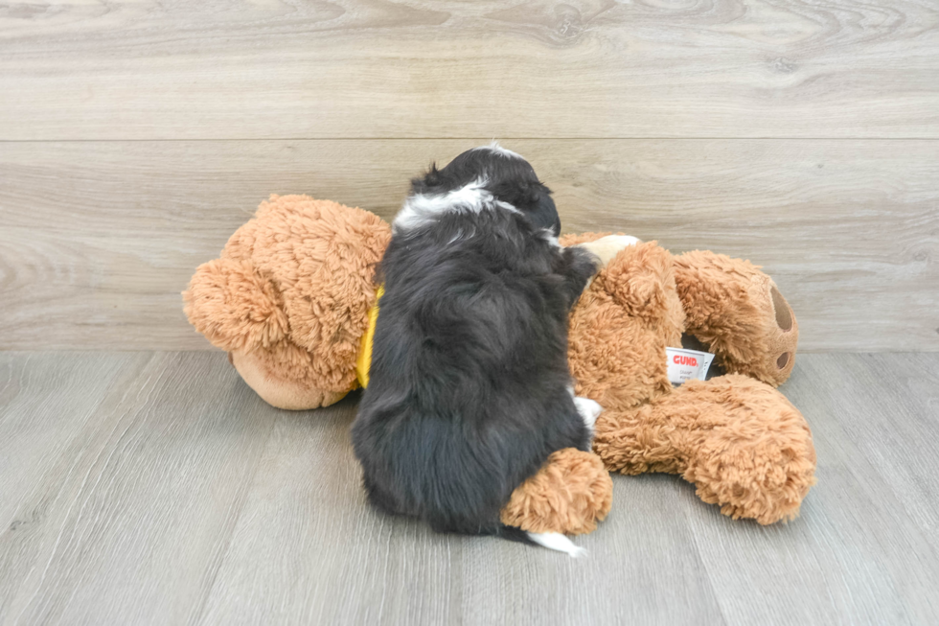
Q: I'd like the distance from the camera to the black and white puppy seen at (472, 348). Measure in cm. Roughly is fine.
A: 55
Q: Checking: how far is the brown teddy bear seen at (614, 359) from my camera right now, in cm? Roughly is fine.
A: 62
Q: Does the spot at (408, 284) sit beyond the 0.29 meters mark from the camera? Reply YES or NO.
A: YES
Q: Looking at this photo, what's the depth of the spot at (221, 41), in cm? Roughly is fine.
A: 69
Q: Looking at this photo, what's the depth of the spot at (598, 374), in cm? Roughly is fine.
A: 63
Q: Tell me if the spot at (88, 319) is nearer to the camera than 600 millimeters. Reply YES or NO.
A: NO
